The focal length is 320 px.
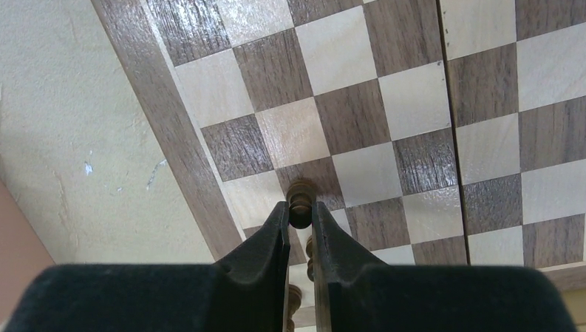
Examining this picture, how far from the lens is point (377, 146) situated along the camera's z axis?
0.507 feet

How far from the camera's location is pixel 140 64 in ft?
0.508

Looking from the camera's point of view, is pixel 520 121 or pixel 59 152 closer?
pixel 520 121

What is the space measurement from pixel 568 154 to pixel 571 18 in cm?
6.0

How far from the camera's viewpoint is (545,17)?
12.6cm

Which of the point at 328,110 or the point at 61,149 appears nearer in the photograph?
the point at 328,110

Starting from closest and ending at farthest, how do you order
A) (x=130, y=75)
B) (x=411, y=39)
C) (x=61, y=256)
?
(x=411, y=39) → (x=130, y=75) → (x=61, y=256)

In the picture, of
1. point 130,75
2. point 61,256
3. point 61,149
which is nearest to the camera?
point 130,75

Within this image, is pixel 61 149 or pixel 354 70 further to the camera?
pixel 61 149

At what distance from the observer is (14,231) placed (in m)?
0.223

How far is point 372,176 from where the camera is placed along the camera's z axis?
161 mm

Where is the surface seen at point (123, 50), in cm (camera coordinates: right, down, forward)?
(-7.9, -5.4, 15.3)

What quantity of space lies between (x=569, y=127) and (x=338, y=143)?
105mm

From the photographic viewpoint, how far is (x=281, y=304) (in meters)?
0.094

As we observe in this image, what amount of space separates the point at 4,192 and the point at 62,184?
0.042m

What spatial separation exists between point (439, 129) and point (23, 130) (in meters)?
0.243

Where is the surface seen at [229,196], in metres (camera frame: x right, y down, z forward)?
(-0.034, 0.017, 0.176)

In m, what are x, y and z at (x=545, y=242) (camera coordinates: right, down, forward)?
(0.134, 0.040, 0.163)

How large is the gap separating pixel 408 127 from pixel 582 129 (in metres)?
0.078

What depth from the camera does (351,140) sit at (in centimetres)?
15.5

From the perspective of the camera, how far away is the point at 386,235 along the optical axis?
0.567 ft

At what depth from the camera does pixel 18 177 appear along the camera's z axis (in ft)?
0.717

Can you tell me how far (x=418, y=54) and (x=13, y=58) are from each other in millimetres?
218
